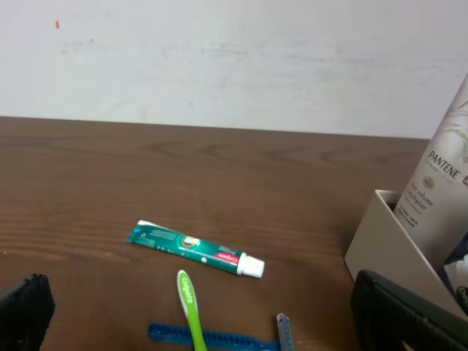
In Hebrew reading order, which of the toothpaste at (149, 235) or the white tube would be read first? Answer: The white tube.
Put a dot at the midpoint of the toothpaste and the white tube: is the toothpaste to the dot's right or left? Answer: Left.
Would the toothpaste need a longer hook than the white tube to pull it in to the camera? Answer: Yes.
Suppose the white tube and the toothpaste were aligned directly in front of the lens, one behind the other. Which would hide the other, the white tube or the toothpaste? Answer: The white tube.
